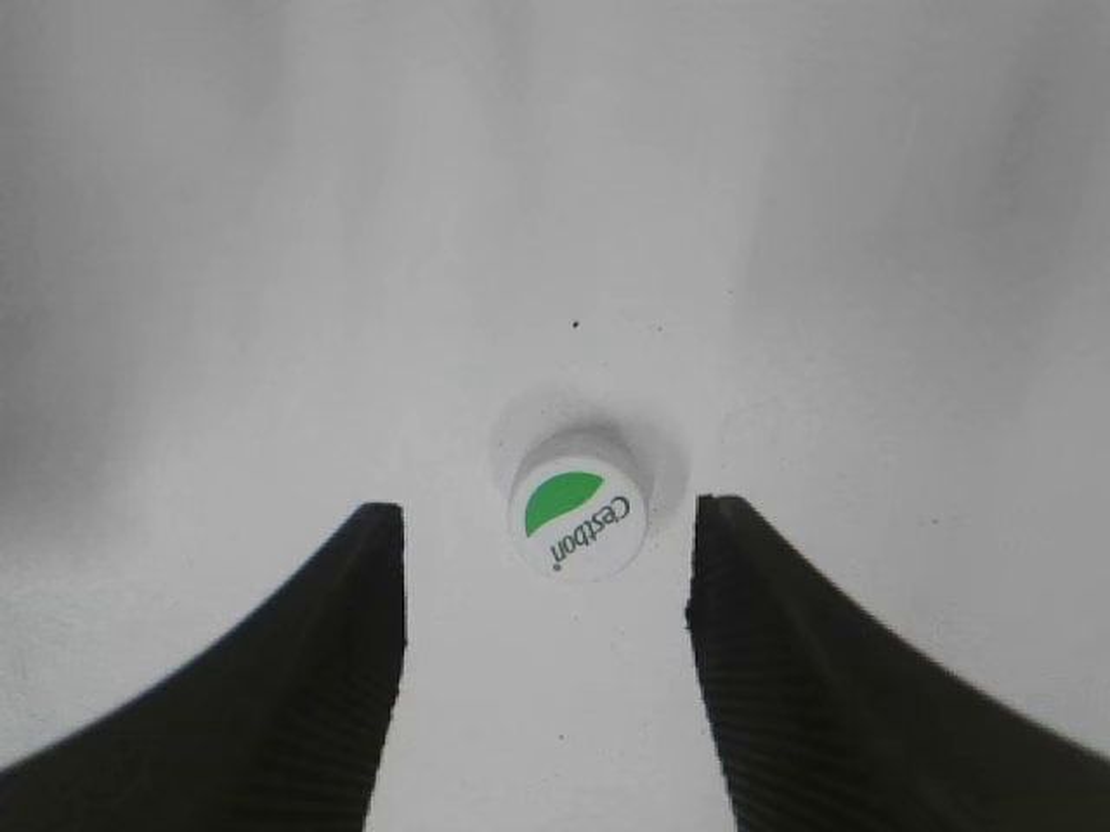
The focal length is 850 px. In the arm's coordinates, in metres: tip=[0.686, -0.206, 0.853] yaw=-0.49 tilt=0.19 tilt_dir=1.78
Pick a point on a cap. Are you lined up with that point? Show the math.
Cap: at (583, 507)
Where the gripper would land: (582, 414)
Offset right in the picture ≈ 0.001 m
Offset up in the picture ≈ -0.017 m
Picture right, in the arm's axes = (cos(yaw), sin(yaw)) = (cos(-0.49), sin(-0.49)) = (0.882, -0.471)
Picture up, in the arm's axes = (-sin(yaw), cos(yaw)) = (0.471, 0.882)
Move = offset right × picture right + offset up × picture up = 0.001 × (0.882, -0.471) + (-0.017) × (0.471, 0.882) = (-0.007, -0.015) m
New position = tip + move = (0.686, -0.206) + (-0.007, -0.015) = (0.679, -0.221) m
Length of the move = √((-0.007)² + (-0.015)²) = 0.017 m
Lined up (within 0.02 m)? 0.017 < 0.02, so yes
